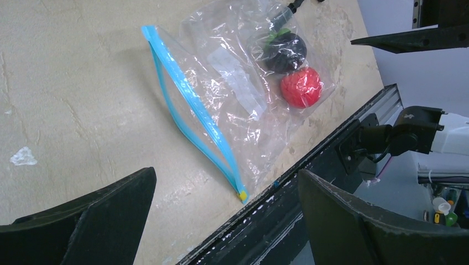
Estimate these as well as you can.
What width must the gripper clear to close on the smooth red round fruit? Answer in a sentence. The span of the smooth red round fruit from edge to edge is 6.4 cm.
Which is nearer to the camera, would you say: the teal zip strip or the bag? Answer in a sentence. In the comparison between the teal zip strip and the bag, the closer to the camera is the teal zip strip.
